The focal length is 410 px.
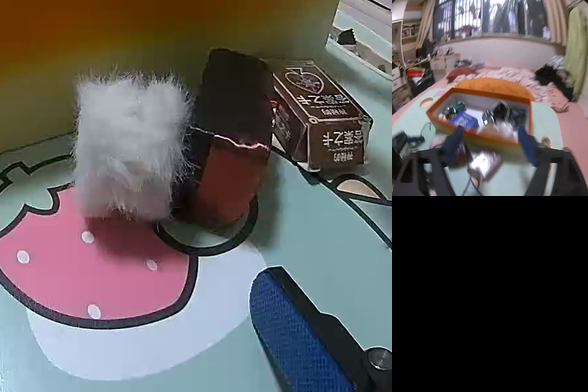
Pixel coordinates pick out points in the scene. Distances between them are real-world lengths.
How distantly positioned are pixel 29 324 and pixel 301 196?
4.47 inches

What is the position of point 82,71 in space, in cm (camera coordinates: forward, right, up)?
(14.3, -4.1, 4.7)

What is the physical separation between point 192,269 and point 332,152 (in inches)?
3.21

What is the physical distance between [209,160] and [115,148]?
29 mm

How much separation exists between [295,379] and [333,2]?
0.665 feet

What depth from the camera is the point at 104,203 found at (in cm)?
11.7

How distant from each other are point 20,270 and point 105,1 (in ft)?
0.311

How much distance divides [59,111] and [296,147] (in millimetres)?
101

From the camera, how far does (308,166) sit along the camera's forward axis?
0.556 ft

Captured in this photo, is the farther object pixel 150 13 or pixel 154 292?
pixel 150 13

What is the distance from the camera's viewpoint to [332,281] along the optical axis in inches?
5.47

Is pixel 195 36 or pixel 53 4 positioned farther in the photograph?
pixel 195 36

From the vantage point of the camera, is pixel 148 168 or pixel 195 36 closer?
pixel 148 168

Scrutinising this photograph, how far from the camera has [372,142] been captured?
0.675 ft

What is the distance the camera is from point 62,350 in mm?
103

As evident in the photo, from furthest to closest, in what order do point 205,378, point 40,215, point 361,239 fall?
point 361,239, point 40,215, point 205,378

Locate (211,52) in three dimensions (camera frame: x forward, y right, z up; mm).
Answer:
(152, 8, 54)

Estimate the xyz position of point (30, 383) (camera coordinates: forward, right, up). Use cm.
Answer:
(9.4, -4.0, -5.1)

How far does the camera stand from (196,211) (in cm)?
13.8

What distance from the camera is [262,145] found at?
117 mm

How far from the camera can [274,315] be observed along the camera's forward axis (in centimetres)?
10.7

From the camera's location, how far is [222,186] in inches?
5.03

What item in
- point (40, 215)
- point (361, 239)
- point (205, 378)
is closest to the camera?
point (205, 378)
